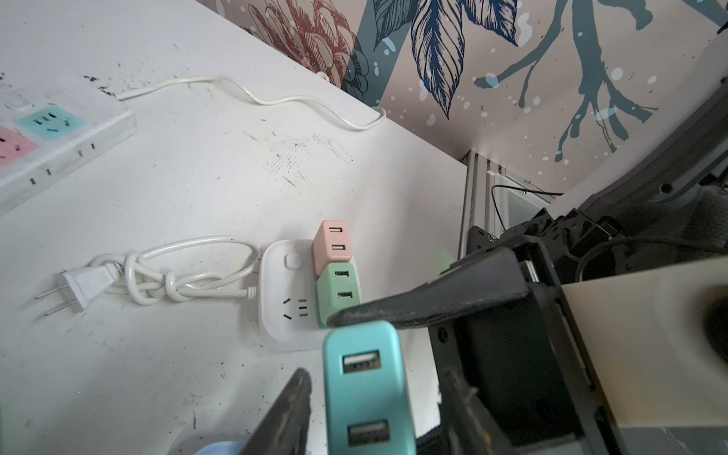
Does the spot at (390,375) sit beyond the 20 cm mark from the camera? No.
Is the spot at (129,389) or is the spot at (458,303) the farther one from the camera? The spot at (129,389).
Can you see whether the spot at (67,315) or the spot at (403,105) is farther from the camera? The spot at (403,105).
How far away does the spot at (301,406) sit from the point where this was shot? About 8.5 cm.
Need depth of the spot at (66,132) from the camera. About 28.1 cm.
